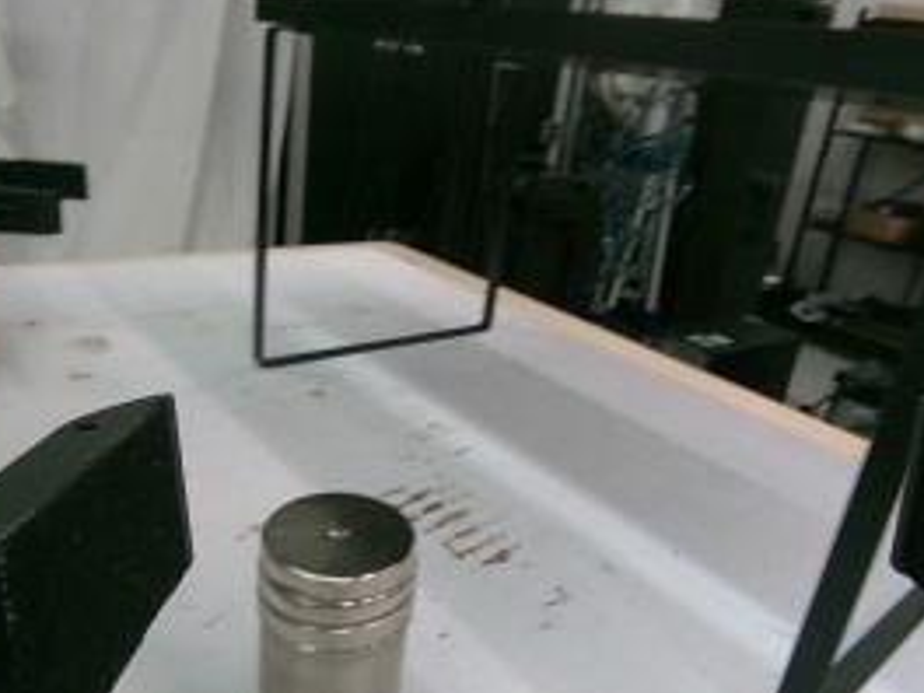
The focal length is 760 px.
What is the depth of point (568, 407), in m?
0.489
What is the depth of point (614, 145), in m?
2.571
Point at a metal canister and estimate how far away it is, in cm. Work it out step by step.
Pixel: (337, 565)
Endpoints: (265, 646), (405, 649)
Span in pixels = sqrt((405 - 265)**2 + (649 - 646)**2) = 140 px
Real span ~ 3.6 cm
Distance from the camera = focal length * real span / span in pixels = 760 * 3.6 / 140 = 19.5 cm
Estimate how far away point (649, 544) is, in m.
0.354
